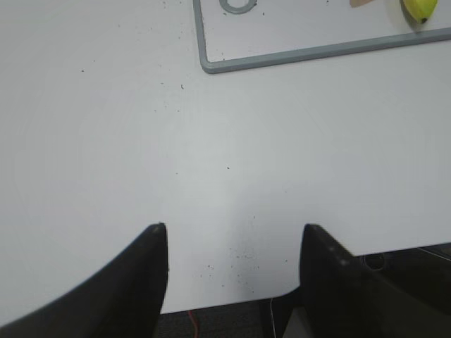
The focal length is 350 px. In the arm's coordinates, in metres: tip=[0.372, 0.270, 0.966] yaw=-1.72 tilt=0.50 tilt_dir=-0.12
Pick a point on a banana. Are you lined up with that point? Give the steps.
Banana: pixel (421, 12)
Spot straight below the gripper: (233, 223)
Gap right in the image: about 0.170 m
Gap up in the image: about 0.195 m
Image right, in the arm's axes = (cos(yaw), sin(yaw)) = (cos(-1.72), sin(-1.72)) = (-0.149, -0.989)
Image up, in the arm's axes = (-sin(yaw), cos(yaw)) = (0.989, -0.149)
Move = gap right * image right + gap up * image up = 0.170 * (-0.149, -0.989) + 0.195 * (0.989, -0.149) = (0.168, -0.197) m
Goal = tip + move = (0.372, 0.270) + (0.168, -0.197) = (0.540, 0.073) m
Distance to move = sqrt(0.168^2 + (-0.197)^2) = 0.259 m
Lined up (within 0.02 m)? 0.259 >= 0.02, so no
